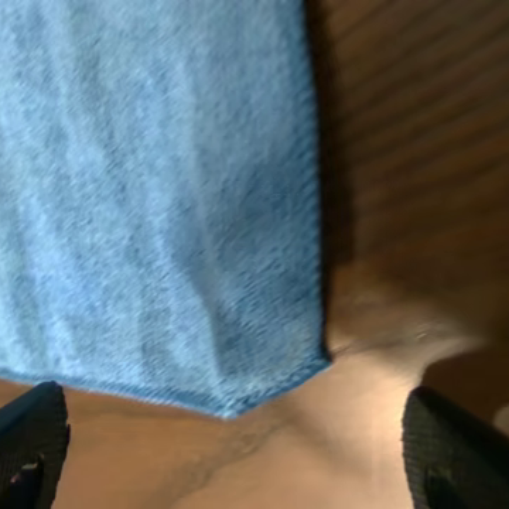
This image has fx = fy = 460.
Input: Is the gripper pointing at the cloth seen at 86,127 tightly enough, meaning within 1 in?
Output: No.
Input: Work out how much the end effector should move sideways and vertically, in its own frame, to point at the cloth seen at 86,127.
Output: 1.7 in to the left, 1.9 in up.
